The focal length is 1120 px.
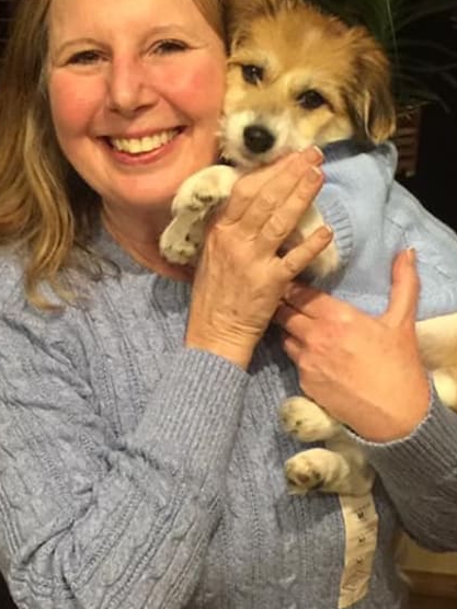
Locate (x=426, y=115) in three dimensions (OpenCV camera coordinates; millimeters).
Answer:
(610, -582, 3462)

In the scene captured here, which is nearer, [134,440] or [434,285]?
[134,440]

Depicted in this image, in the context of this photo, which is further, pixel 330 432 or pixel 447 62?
pixel 447 62

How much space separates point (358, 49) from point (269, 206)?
423mm

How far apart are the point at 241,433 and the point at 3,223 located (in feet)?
1.10

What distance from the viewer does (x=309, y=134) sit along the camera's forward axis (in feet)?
4.41

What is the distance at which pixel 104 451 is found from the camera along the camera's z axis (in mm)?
1048

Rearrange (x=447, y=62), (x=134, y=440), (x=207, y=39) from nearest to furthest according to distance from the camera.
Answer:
(x=134, y=440) < (x=207, y=39) < (x=447, y=62)

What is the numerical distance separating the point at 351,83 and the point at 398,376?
436 mm

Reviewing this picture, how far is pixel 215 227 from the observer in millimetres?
1092

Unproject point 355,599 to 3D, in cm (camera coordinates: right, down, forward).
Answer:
(13, 30, 113)

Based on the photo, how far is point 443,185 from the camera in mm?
3524

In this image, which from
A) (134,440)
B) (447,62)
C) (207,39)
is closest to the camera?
(134,440)

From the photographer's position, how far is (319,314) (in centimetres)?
114

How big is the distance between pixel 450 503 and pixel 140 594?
1.15 ft

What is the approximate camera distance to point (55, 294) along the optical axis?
1110 millimetres

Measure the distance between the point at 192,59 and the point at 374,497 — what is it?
1.63 ft

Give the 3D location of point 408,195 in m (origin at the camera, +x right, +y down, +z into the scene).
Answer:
(0.22, -0.13, 1.36)

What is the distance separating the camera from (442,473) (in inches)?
43.2

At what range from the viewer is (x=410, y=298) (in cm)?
119

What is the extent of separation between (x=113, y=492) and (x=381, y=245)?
45cm

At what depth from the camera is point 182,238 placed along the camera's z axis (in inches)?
45.0

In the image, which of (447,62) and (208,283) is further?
(447,62)
